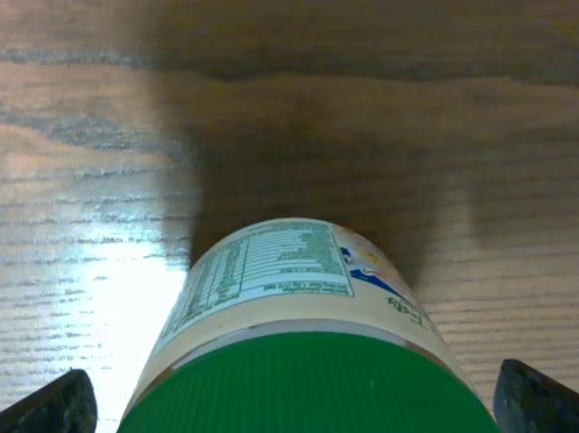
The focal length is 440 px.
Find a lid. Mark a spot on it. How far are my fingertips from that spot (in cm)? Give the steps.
Where the fingertips would meet: pixel (285, 405), depth ≈ 9.5 cm
Lid: pixel (315, 409), depth ≈ 5.8 cm
Ahead = object depth - fingertip depth = 5.8 - 9.5 = -3.7 cm
Right of the fingertips ≈ 0.4 cm
Down from the fingertips ≈ -1.3 cm
Straight-line distance = √(ahead² + right² + down²) = √((-3.7)² + 0.4² + (-1.3)²) = 3.9 cm
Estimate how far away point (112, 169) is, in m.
0.116
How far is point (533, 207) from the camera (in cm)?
12.3
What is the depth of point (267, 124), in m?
0.114
